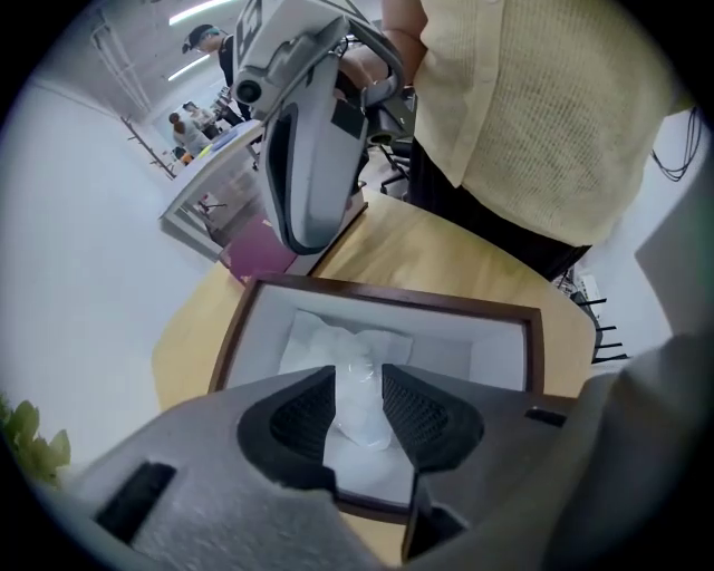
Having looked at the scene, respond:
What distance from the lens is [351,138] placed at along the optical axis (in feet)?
0.216

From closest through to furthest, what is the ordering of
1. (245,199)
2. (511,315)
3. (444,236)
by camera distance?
(511,315) → (444,236) → (245,199)

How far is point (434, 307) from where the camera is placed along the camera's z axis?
86mm

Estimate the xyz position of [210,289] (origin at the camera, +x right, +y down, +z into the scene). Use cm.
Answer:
(-27.7, 0.7, 25.9)

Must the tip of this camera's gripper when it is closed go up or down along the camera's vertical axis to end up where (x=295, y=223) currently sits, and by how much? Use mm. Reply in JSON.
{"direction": "up", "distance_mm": 83}

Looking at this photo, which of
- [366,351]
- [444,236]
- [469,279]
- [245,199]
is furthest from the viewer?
[245,199]

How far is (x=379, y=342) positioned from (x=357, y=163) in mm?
142

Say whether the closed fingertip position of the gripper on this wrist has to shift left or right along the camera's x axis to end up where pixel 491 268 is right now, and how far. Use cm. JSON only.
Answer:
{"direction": "right", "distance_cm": 16.4}

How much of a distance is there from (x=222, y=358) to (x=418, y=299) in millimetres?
135

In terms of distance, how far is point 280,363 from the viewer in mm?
151

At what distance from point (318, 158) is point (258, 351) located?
142mm

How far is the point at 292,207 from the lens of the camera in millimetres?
71

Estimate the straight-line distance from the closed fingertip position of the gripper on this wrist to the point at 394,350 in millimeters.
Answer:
49

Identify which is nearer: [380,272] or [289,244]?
[289,244]

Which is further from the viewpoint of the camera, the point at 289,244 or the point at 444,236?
the point at 444,236

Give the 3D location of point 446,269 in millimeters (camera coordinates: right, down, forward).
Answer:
(112, -20, 194)

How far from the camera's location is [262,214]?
0.796ft

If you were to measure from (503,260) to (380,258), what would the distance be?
0.168 meters

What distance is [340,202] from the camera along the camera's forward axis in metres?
0.078

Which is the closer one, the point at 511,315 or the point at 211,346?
the point at 511,315

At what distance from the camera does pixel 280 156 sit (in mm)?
92

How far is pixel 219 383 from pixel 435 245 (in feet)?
0.873

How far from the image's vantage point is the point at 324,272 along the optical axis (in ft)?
0.741

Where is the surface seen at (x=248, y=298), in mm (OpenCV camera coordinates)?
(-80, 9, 112)

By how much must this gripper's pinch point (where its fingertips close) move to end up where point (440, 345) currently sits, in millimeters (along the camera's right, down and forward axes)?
(74, 5, 40)

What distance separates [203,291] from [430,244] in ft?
1.334

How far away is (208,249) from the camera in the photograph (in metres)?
0.947
